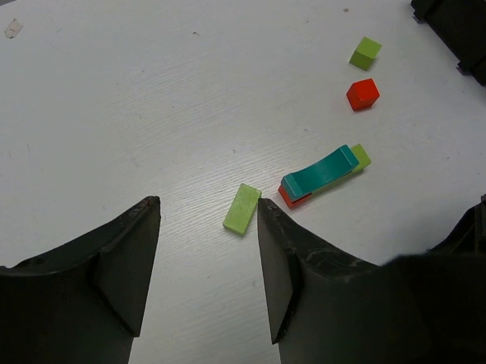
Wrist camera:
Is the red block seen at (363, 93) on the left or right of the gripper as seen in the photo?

Right.

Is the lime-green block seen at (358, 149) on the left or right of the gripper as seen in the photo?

Right.

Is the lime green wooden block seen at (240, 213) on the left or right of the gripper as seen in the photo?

Right.

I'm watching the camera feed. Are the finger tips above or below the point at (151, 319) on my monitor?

Above.

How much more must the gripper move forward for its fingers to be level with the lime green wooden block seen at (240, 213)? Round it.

10 cm.

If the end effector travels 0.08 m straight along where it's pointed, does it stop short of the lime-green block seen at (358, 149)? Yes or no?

Yes.

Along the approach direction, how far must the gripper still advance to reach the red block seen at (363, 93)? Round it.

22 cm.

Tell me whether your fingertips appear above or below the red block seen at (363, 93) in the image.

Below.

